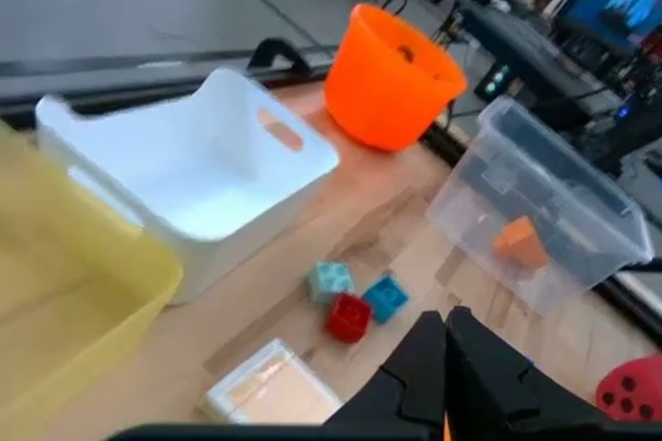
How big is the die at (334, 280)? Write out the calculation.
Real size ≈ 3.8 cm
Edge pixels: (308, 285), (351, 278)
Apparent size = √((351 − 308)² + (285 − 278)²) = 44 px
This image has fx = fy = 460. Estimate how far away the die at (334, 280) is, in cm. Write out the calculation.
Distance = focal length × real size ÷ apparent size = 460 × 3.8 ÷ 44 = 39.7 cm
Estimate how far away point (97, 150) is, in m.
0.329
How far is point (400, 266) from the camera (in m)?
0.495
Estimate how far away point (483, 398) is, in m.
0.067
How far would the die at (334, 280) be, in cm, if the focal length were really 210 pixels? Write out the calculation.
Distance = focal length × real size ÷ apparent size = 210 × 3.8 ÷ 44 = 18.1 cm
